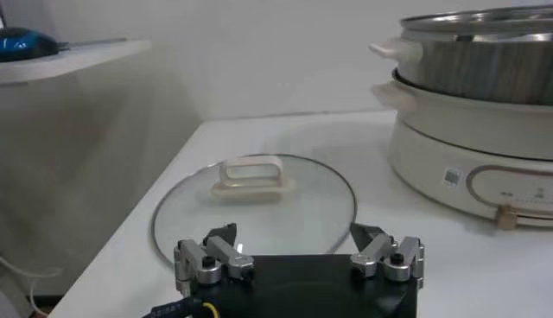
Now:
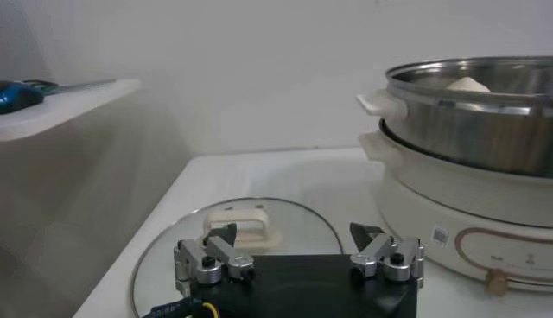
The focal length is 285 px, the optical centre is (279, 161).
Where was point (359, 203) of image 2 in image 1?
[370, 158]
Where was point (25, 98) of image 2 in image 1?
[42, 45]
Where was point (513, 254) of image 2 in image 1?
[524, 189]
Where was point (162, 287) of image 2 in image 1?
[181, 228]
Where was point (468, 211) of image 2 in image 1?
[481, 149]
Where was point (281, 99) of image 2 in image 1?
[291, 62]
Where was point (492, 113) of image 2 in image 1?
[511, 43]
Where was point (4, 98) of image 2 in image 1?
[23, 44]
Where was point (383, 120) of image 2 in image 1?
[396, 70]
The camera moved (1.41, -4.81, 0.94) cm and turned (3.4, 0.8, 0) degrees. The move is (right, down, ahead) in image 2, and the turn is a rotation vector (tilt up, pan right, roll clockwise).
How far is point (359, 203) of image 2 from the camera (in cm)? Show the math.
Same point in image 1: (370, 158)
Lens distortion: small
Corrected for the turn = (370, 158) rotated by (-3.4, -0.8, 0) degrees = (366, 175)
Shift in y = 175 - 203 = -28 px
Pixels from centre = 175 - 161 = 14 px
Depth = (focal length × move down - pixels from centre × move ahead) / shift = (285 × (-4.81) - 14 × 0.94) / (-28) = (-1370.85 - 13.16) / (-28) = -1384.01 / (-28) = 49.4 cm
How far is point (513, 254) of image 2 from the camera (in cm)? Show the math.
Same point in image 1: (524, 189)
Lens distortion: small
Corrected for the turn = (524, 189) rotated by (-3.4, -0.8, 0) degrees = (519, 206)
Shift in y = 206 - 254 = -48 px
Pixels from centre = 206 - 161 = 45 px
Depth = (focal length × move down - pixels from centre × move ahead) / shift = (285 × (-4.81) - 45 × 0.94) / (-48) = (-1370.85 - 42.3) / (-48) = -1413.15 / (-48) = 29.4 cm
